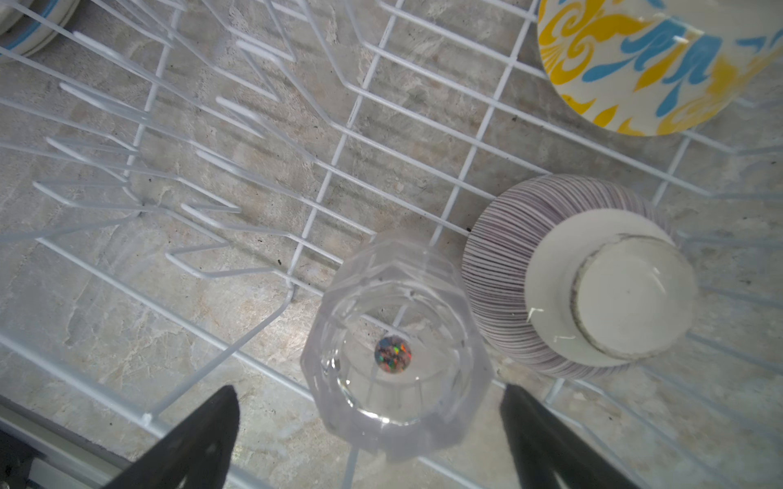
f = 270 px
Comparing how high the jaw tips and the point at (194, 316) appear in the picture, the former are lower.
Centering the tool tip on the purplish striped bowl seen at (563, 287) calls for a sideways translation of 86 mm to the right.
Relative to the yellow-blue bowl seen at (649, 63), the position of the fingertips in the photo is lower.
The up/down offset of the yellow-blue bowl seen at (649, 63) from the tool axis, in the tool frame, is 101 mm up.
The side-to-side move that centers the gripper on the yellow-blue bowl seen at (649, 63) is 133 mm to the right.
